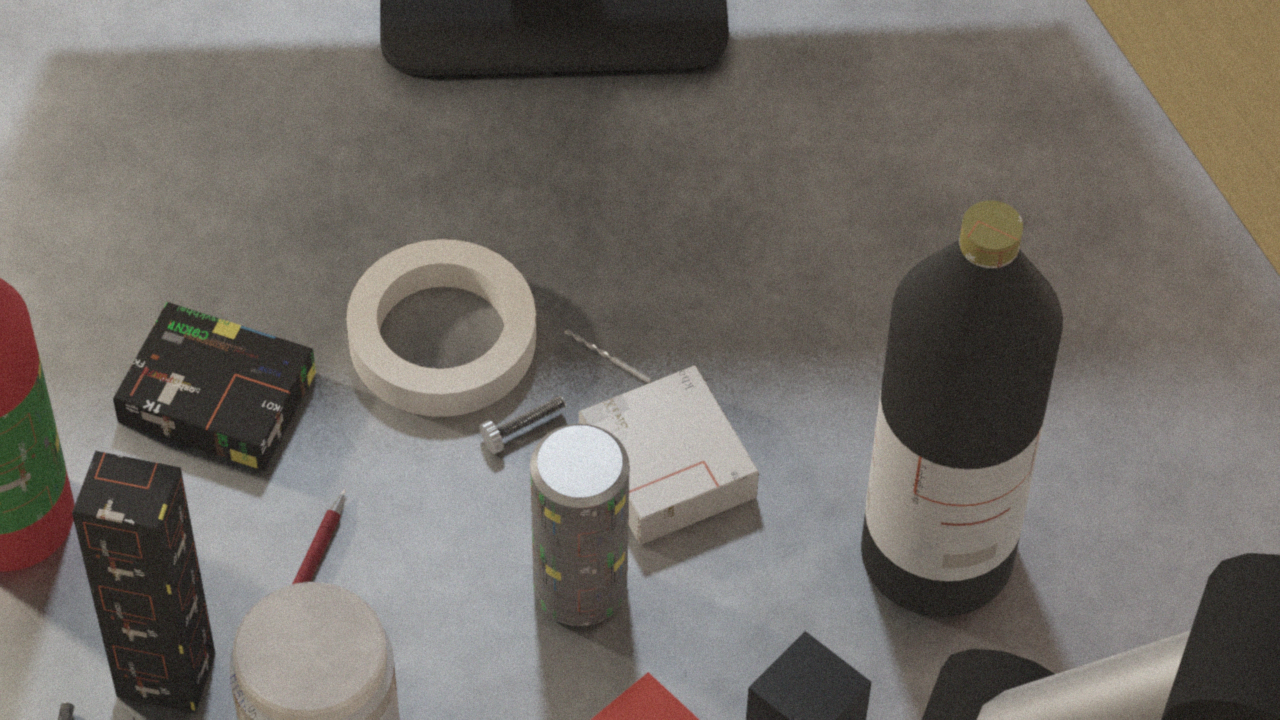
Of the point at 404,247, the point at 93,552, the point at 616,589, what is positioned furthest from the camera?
the point at 404,247

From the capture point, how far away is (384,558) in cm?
189.6

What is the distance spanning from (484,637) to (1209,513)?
0.423 meters

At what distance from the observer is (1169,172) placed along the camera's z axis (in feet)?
6.754

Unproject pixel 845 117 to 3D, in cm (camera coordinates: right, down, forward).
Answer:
(12.8, -15.1, 208.0)

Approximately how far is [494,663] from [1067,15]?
59.1cm

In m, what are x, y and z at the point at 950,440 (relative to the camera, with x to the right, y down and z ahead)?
(0.161, 0.042, 1.731)

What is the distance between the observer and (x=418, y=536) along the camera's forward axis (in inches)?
74.96

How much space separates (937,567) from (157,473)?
435 mm

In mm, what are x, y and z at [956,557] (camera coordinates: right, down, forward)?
(173, 108, 1825)

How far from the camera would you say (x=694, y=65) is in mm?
2096

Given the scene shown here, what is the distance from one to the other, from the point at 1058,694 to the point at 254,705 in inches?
16.28

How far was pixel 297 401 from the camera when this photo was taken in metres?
1.947

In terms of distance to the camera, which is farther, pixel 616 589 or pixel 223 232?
pixel 223 232

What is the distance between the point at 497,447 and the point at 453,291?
0.122m

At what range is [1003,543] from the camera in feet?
6.016

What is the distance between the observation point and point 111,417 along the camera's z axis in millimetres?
1947

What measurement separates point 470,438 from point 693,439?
0.133m

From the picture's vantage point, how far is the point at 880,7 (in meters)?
2.130

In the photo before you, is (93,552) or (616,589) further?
(616,589)

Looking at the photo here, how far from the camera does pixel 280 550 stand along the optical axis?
1898 millimetres

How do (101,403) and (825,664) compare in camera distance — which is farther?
(101,403)

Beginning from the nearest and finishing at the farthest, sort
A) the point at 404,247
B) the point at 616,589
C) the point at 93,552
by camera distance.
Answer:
the point at 93,552 → the point at 616,589 → the point at 404,247
